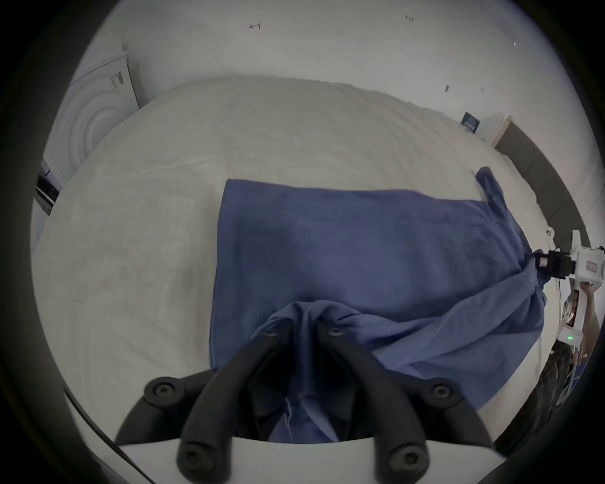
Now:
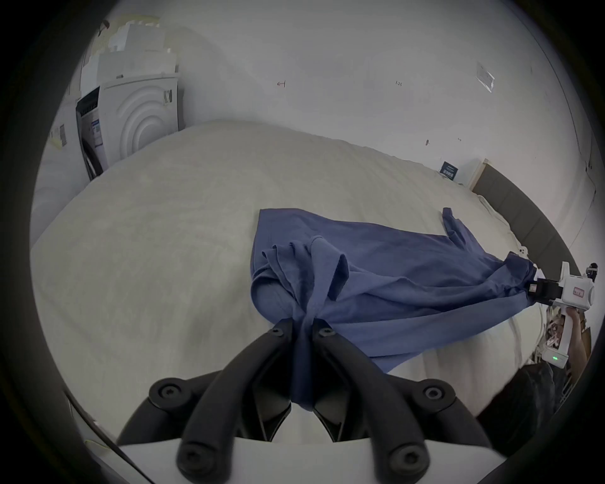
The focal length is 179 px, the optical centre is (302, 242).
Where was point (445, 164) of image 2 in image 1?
[467, 114]
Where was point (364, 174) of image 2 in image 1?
[389, 131]
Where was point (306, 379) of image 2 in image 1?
on the gripper
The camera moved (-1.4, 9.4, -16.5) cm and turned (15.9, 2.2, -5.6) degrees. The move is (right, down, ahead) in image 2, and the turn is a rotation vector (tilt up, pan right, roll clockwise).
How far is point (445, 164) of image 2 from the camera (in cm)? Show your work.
Same point in image 1: (467, 114)
Lens distortion: too large to triangulate
Estimated depth ≈ 97.4 cm
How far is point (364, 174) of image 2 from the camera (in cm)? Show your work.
Same point in image 1: (389, 131)
Lens distortion: too large to triangulate
Estimated depth ≈ 49.7 cm
